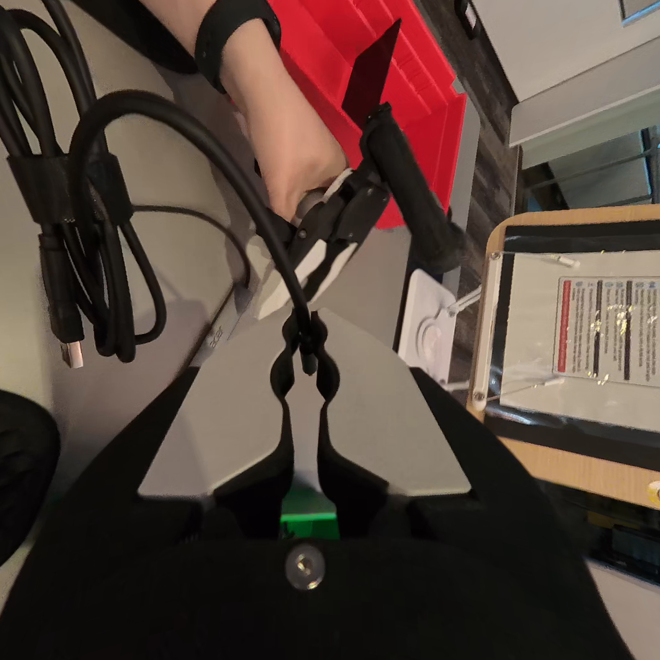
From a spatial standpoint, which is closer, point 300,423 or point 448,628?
point 448,628

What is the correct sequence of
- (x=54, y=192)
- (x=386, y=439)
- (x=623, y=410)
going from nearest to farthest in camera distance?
1. (x=386, y=439)
2. (x=54, y=192)
3. (x=623, y=410)

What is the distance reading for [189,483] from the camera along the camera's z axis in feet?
0.210

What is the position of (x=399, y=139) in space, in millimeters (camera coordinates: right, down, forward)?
(46, -132, 239)

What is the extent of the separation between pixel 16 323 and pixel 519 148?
12.994 ft

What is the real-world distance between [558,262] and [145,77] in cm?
50.5

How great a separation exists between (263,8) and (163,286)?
0.731ft

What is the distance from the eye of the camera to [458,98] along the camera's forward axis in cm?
50.5

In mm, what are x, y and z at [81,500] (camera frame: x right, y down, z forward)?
(-47, 32, 60)

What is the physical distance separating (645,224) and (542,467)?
315mm

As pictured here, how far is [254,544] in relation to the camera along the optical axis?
0.171ft

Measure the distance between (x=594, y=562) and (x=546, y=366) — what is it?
3801mm

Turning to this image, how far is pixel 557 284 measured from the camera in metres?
0.447

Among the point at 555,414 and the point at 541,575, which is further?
the point at 555,414

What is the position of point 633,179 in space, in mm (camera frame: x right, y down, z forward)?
(3087, -1540, 3681)

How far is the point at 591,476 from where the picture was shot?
381mm

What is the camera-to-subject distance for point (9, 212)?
0.226 metres

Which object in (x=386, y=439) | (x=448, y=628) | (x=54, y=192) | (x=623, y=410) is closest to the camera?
(x=448, y=628)

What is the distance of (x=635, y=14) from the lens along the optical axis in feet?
7.966

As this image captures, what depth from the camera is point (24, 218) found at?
232 mm

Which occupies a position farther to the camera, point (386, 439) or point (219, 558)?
point (386, 439)

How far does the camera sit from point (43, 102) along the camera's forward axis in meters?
0.107

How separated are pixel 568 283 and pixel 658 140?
4337 mm
